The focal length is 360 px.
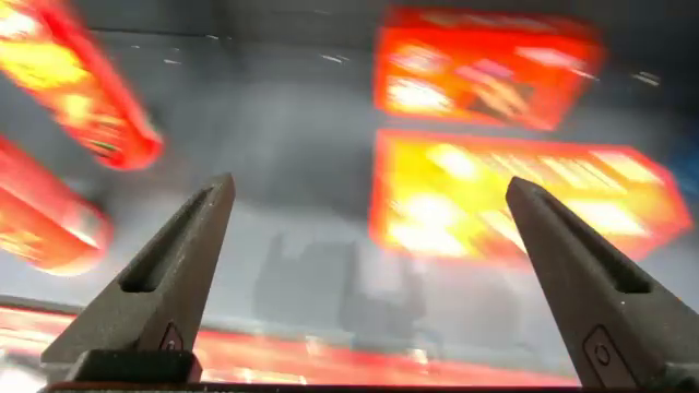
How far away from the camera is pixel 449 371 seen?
0.907 feet

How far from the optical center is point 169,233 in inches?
3.61

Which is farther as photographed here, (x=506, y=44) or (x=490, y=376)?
(x=506, y=44)

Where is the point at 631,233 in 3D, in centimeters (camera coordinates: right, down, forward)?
(20.2, 2.8, 25.4)

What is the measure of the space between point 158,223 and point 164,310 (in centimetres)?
32.6

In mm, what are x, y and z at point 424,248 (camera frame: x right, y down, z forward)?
(71, 51, 333)

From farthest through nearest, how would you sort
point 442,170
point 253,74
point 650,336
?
point 253,74, point 442,170, point 650,336

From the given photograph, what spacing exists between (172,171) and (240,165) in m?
0.077

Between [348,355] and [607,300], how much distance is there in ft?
0.798

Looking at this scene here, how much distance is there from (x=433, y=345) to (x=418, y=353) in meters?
0.013

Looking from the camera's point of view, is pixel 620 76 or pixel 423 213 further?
pixel 620 76

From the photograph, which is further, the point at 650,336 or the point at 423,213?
the point at 423,213

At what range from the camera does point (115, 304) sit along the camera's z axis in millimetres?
71

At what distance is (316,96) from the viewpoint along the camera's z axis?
45.9 cm

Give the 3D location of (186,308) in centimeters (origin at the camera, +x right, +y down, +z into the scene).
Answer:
(-3.9, 2.7, 8.5)

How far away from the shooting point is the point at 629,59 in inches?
15.42

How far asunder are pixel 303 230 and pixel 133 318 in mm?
284

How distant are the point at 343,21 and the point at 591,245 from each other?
0.378 m

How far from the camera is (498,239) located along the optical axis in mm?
307

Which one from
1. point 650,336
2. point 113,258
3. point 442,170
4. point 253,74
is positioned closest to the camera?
point 650,336

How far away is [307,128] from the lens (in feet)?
1.418

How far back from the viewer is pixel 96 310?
6.9cm

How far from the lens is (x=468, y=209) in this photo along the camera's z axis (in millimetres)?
284
